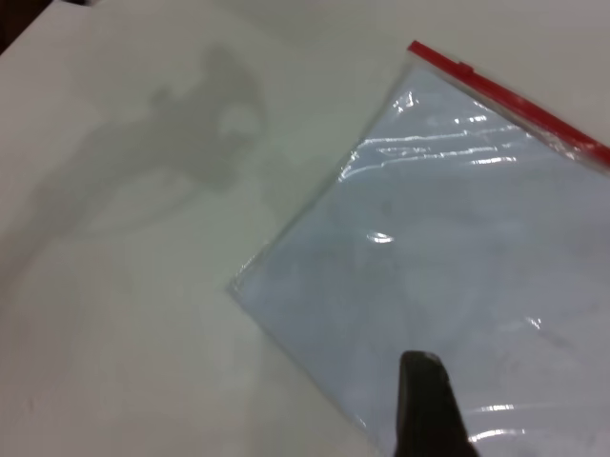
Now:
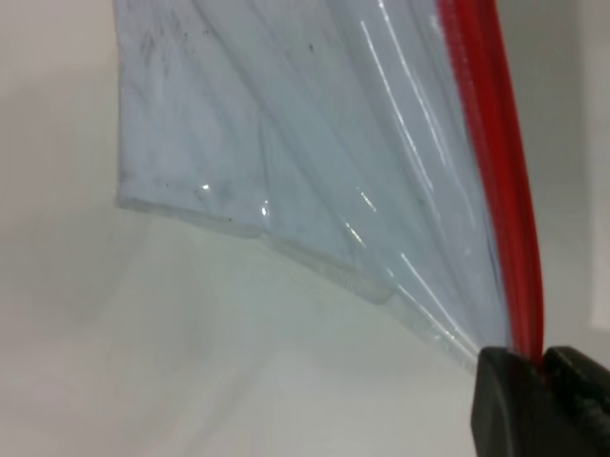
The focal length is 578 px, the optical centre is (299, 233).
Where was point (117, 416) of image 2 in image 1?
out of view
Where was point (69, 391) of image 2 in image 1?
out of view
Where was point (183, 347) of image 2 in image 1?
out of view
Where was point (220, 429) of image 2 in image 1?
out of view
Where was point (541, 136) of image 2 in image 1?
out of view
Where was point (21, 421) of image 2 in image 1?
out of view
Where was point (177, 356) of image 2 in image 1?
out of view
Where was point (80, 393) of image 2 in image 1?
out of view
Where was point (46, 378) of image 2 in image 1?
out of view
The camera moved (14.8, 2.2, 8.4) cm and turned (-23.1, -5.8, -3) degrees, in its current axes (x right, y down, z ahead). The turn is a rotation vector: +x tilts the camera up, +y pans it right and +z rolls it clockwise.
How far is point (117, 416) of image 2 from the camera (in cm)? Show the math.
In image 1: out of view, so can't triangulate
Depth ≈ 26.4 cm
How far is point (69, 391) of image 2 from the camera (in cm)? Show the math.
In image 1: out of view, so can't triangulate
Depth ≈ 27.9 cm
